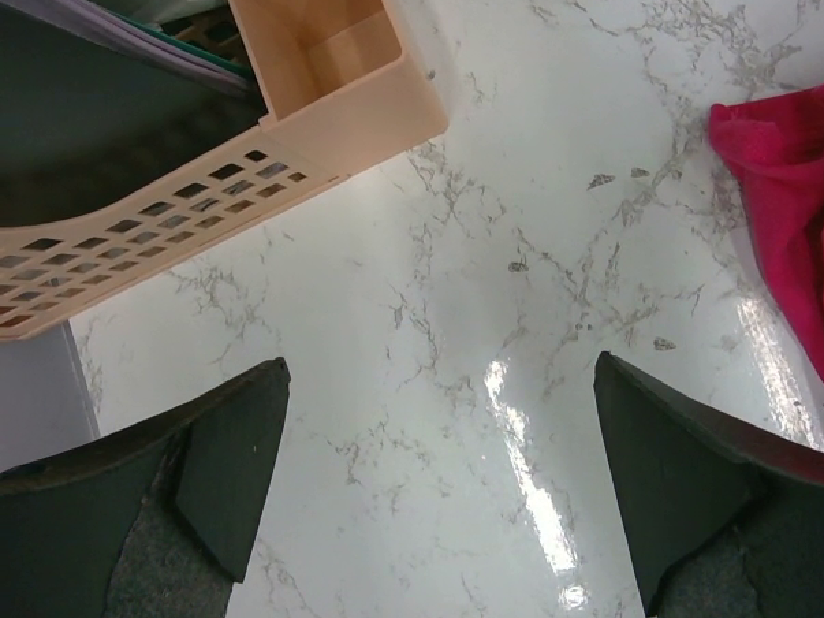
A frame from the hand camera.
how far r the fingers from the cloth at [797, 151]
Use meters. Answer: 0.215
